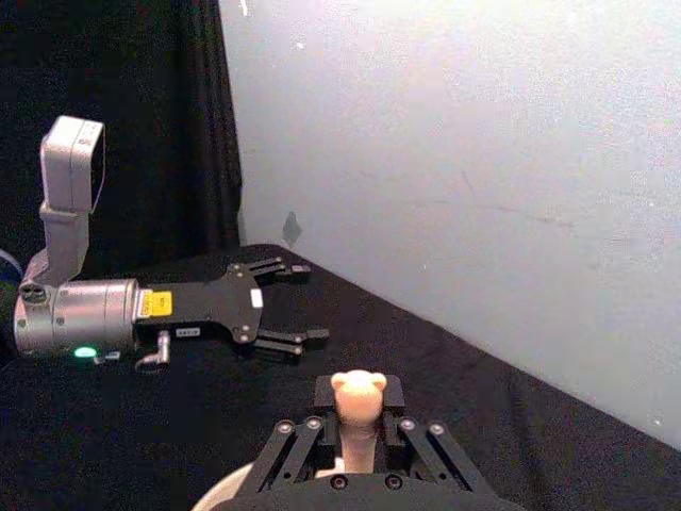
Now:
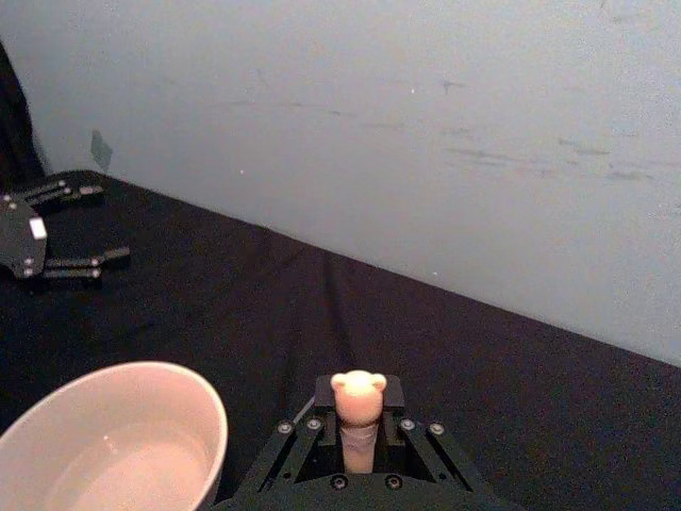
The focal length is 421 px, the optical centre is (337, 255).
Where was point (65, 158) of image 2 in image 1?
[259, 232]
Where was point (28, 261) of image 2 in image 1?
[245, 328]
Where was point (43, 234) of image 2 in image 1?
[260, 305]
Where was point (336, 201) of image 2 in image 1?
[529, 311]
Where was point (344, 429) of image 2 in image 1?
moved
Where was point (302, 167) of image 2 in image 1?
[493, 270]
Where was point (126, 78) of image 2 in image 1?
[329, 170]
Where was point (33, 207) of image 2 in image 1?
[255, 277]
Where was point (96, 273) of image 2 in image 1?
[298, 350]
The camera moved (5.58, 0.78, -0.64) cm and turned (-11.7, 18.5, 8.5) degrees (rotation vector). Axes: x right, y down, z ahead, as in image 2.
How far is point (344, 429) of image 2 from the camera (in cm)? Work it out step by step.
Same point in image 1: it moved, so can't triangulate
Estimated depth ≈ 15.1 cm
